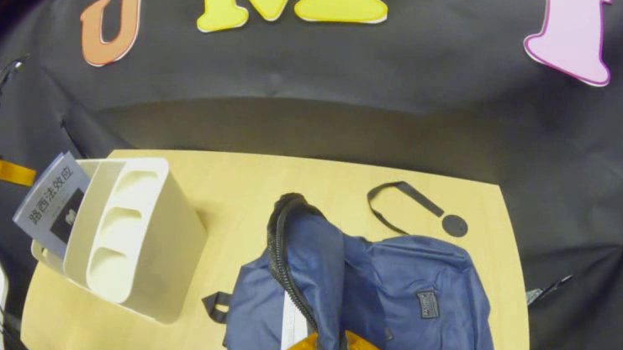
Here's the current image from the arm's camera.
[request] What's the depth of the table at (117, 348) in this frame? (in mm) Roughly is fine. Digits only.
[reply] 324
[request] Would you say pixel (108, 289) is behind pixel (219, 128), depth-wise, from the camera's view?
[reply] no
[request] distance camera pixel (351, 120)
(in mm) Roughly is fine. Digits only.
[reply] 547
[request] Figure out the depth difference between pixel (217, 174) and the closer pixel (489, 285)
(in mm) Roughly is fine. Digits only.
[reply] 272
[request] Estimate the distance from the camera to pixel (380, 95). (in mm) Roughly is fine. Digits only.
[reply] 487
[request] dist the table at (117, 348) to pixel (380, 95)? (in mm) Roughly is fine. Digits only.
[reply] 738
